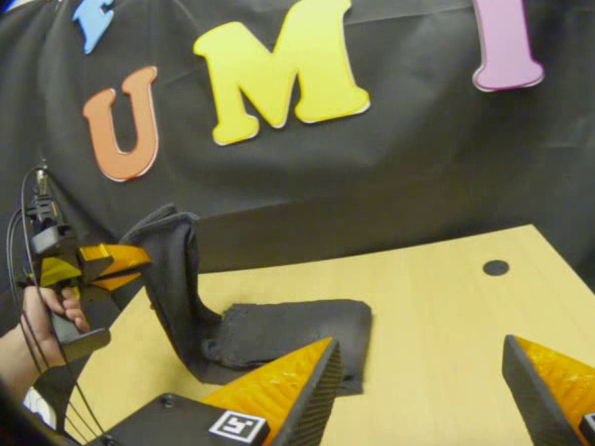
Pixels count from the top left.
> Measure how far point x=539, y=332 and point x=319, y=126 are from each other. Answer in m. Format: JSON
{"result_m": 0.511}
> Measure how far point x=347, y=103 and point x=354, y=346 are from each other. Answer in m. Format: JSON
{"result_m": 0.428}
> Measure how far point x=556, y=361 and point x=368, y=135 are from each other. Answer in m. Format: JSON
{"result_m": 0.479}
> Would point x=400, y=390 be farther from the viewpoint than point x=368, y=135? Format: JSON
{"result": false}
